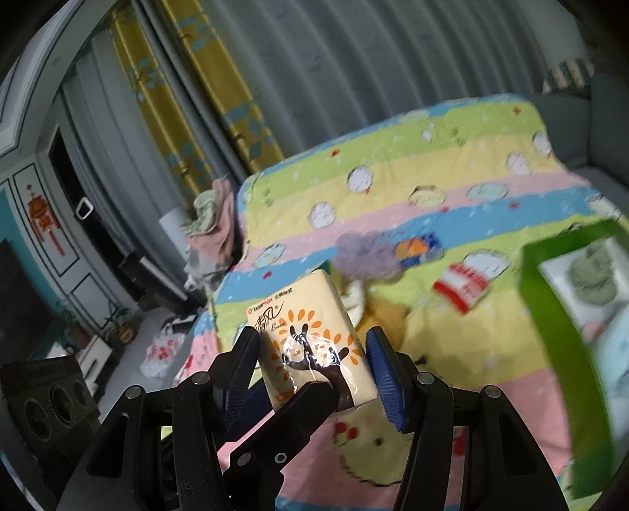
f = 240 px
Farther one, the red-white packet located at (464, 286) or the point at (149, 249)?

point at (149, 249)

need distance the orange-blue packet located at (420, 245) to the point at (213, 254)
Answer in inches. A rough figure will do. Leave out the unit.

24

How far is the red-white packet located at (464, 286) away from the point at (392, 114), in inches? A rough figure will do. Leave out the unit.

36

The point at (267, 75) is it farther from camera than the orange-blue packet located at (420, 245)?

yes

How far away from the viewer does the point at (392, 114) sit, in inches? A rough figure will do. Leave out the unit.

33

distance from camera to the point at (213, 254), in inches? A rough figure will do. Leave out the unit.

29

